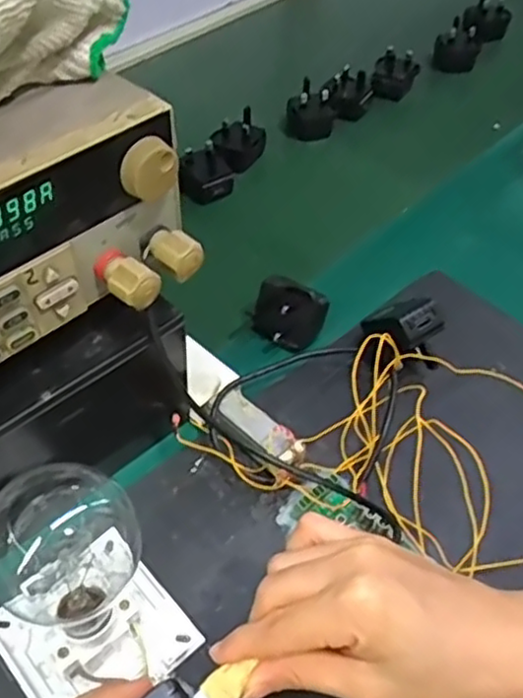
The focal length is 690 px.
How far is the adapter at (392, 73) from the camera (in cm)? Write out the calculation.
Endpoints: (408, 50), (393, 101)
Real size ≈ 5.8 cm
Apparent size = √((408 − 393)² + (101 − 50)²) = 53 px
Depth = focal length × real size ÷ apparent size = 690 × 5.8 ÷ 53 = 75.5 cm
